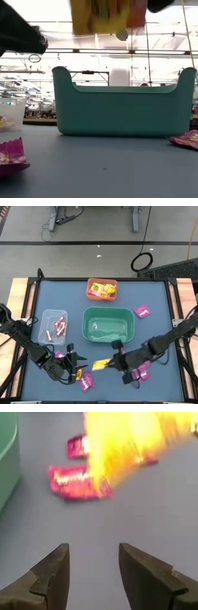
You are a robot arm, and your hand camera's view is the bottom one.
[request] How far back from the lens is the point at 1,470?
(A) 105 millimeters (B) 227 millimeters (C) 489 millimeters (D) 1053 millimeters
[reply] B
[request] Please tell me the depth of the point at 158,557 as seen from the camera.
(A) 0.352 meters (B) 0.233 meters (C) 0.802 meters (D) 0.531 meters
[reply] B
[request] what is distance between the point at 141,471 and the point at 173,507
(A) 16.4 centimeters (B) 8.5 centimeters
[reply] B
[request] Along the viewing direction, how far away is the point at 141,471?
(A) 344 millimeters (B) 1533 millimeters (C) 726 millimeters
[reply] A
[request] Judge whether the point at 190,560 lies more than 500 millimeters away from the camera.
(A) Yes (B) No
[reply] B
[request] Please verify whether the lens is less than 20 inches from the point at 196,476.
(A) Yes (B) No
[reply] A
